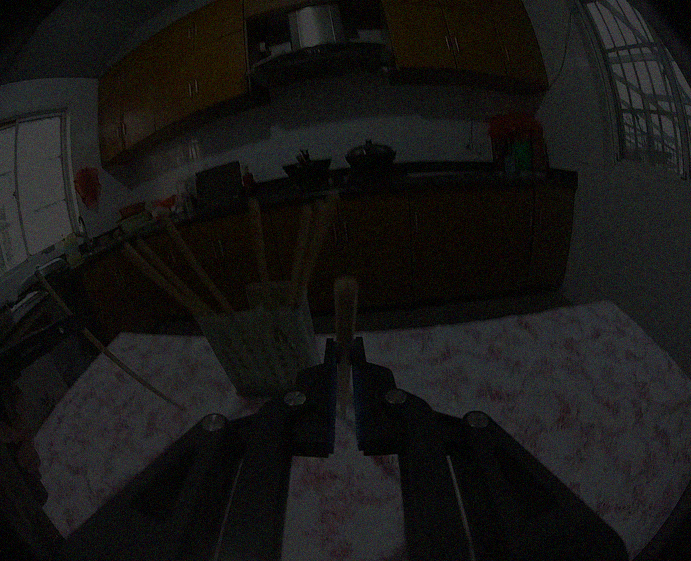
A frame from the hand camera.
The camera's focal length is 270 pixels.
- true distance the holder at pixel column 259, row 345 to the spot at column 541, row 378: 0.38 meters
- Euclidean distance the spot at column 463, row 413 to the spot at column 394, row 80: 1.92 meters
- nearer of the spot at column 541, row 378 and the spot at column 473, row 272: the spot at column 541, row 378
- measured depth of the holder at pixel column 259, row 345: 0.29 meters
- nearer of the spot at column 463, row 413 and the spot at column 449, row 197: the spot at column 463, row 413
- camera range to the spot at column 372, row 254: 1.47 meters
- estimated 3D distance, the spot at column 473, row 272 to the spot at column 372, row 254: 0.63 meters
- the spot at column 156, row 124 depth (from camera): 1.33 meters
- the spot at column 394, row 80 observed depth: 1.40 meters
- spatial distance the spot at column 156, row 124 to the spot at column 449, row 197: 2.08 meters
